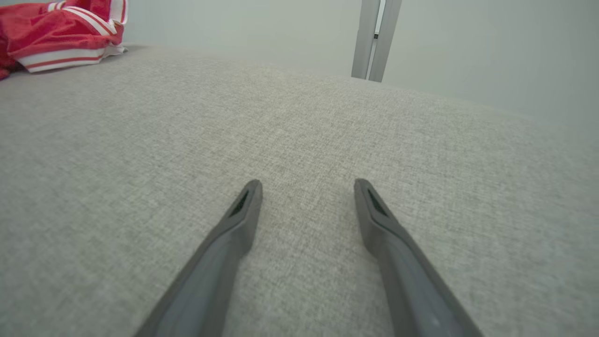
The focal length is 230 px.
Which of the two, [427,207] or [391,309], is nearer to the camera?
[391,309]

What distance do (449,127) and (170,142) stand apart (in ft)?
0.62

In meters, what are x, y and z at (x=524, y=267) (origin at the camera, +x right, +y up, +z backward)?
(0.085, -0.037, -0.084)

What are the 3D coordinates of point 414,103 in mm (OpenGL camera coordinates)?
(98, 55, -196)

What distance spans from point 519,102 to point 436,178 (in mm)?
522

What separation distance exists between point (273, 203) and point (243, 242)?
25mm

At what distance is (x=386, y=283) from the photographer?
0.233ft

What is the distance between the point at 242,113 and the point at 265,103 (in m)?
0.02

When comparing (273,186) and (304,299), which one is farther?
(273,186)

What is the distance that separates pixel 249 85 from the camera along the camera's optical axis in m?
0.21

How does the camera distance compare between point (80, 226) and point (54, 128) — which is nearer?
point (80, 226)

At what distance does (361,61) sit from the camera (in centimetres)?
54.7

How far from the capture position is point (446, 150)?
13.9 centimetres

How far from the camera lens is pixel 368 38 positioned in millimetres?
511

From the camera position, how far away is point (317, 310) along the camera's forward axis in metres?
0.07

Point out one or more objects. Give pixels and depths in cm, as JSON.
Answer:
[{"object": "grey post", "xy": [376, 40], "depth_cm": 50.8}, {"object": "pale wall", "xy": [234, 23], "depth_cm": 63.2}]

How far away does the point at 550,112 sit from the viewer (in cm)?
43.7

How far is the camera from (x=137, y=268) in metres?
0.08
